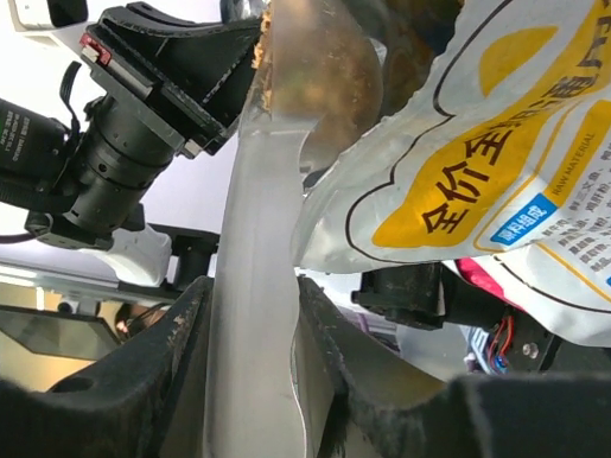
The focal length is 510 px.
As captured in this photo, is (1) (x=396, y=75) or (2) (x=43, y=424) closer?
(2) (x=43, y=424)

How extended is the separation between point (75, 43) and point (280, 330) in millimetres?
254

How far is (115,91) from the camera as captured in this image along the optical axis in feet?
0.956

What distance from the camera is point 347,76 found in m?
0.169

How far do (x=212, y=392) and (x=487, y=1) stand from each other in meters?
0.113

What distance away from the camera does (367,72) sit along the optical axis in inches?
6.85

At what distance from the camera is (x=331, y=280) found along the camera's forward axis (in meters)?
0.523

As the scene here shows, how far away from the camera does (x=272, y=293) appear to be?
0.428 ft

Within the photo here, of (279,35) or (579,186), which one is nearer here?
(279,35)

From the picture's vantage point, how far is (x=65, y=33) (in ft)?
0.959

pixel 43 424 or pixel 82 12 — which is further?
pixel 82 12

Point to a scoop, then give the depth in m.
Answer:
(262, 189), 0.145 m

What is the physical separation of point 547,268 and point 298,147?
14.3cm

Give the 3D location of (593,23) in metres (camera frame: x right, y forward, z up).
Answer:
(0.079, 0.147, 0.056)

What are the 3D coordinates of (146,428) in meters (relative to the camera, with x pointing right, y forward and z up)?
(-0.018, 0.058, -0.023)

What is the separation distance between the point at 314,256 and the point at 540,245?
0.099 metres

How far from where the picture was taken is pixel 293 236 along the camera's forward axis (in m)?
0.139

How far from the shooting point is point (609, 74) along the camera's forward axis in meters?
0.172
